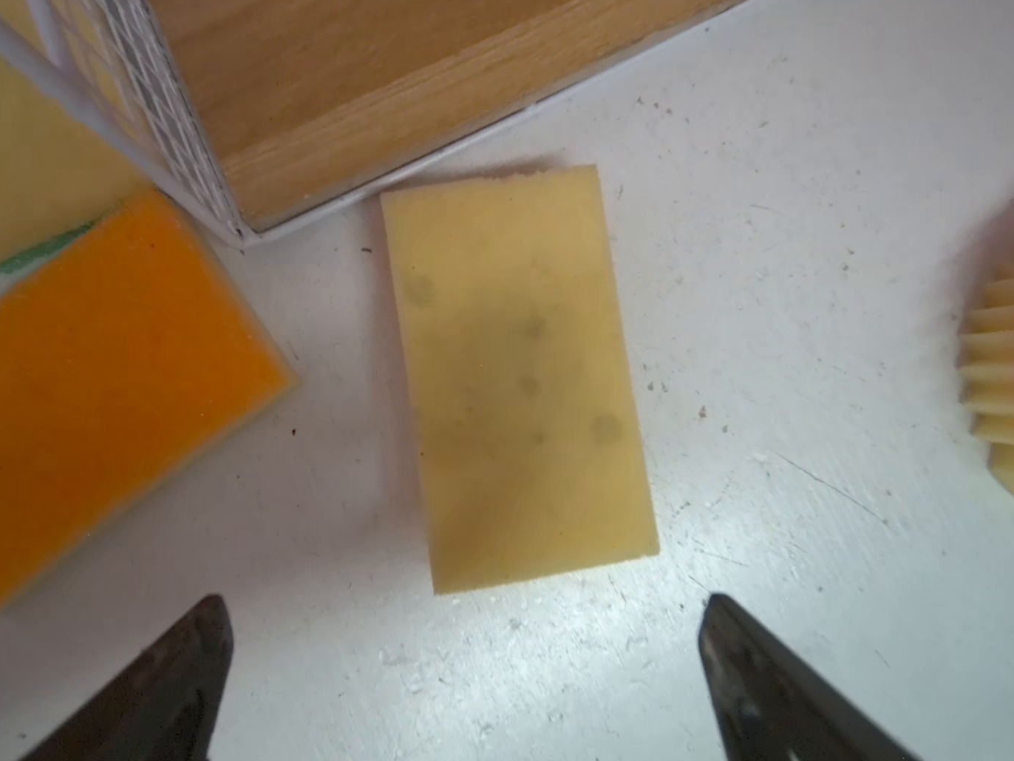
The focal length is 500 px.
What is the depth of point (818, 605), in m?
0.172
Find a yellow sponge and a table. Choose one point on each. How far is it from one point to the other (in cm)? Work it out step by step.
Yellow sponge: pixel (516, 384), depth: about 15.5 cm
Table: pixel (825, 640), depth: about 17.1 cm
Gap in the image plane: about 13.7 cm
Depth gap = 17.1 - 15.5 = 1.6 cm
Straight-line distance = sqrt(gap in the image plane^2 + depth gap^2) = sqrt(13.7^2 + 1.6^2) = 13.8 cm
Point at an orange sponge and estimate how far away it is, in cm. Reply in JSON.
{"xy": [49, 409], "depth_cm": 14.6}
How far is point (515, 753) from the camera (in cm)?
16.3
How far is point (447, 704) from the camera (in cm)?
16.3
